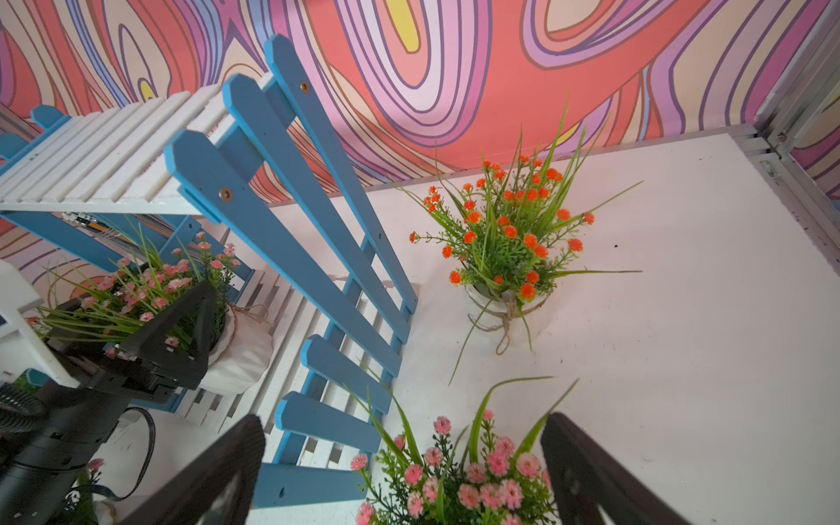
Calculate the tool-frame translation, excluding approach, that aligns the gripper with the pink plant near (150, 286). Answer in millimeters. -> Left 233 millimeters, then down 50 millimeters
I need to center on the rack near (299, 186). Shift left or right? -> Left
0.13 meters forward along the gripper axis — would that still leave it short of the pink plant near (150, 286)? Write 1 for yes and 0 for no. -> 1
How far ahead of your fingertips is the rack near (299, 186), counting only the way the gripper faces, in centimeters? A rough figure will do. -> About 12 centimeters
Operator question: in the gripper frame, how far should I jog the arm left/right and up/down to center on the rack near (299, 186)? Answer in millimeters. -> Left 67 millimeters, then up 46 millimeters
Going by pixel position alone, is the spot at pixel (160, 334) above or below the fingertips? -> Above
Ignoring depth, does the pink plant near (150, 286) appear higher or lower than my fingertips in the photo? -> Higher
